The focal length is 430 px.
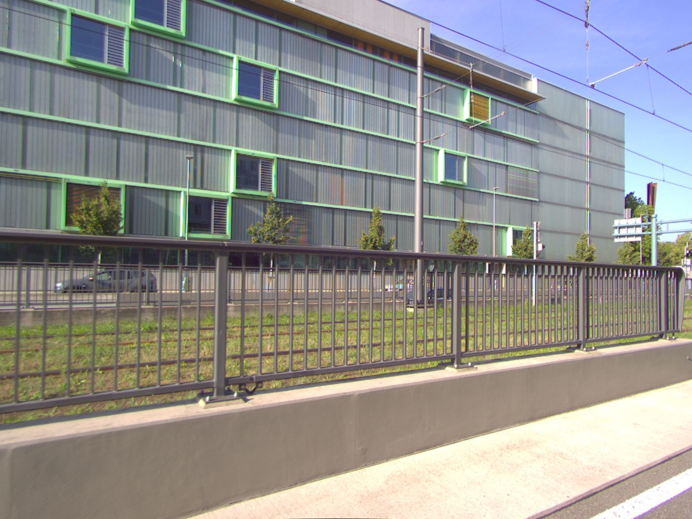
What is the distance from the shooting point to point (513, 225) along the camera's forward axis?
51709mm

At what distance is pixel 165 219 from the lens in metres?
37.7

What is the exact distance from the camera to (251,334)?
816 cm

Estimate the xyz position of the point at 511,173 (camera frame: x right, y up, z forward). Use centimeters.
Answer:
(2027, 1016, 5253)

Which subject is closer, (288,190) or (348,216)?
(288,190)

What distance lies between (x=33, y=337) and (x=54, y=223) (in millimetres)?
24965

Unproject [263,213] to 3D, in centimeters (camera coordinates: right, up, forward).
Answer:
(-696, 366, 3568)

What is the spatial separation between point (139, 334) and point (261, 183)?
28078 millimetres

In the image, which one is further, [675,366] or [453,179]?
[453,179]

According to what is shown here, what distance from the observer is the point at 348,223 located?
4003 cm

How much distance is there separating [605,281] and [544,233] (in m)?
55.9

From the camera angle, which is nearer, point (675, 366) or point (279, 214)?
point (675, 366)

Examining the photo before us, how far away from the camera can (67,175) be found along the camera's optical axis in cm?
2773

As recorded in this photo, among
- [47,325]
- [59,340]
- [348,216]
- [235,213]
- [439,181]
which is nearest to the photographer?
[59,340]

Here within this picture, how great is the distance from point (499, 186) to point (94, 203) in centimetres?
4289

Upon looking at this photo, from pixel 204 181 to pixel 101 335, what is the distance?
1062 inches

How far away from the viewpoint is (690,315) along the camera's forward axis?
1367cm

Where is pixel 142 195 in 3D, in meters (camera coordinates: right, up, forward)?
(-14.73, 4.46, 30.74)

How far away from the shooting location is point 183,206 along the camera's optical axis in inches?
1240

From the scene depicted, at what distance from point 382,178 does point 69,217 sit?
26.6 m

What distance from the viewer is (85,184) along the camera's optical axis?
28358 millimetres

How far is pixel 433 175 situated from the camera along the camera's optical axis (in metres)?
46.1

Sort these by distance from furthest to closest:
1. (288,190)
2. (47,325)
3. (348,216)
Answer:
1. (348,216)
2. (288,190)
3. (47,325)
